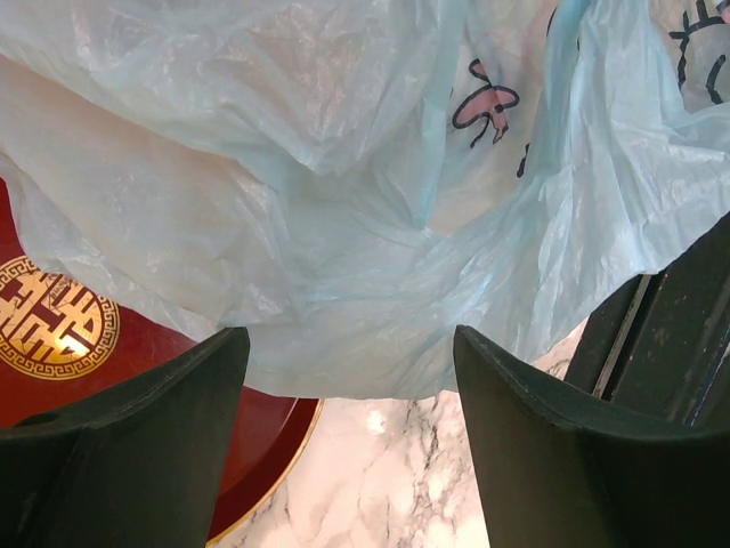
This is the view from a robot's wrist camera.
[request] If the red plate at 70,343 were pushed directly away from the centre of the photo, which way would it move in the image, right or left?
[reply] left
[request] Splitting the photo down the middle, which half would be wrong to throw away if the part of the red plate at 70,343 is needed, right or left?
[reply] left
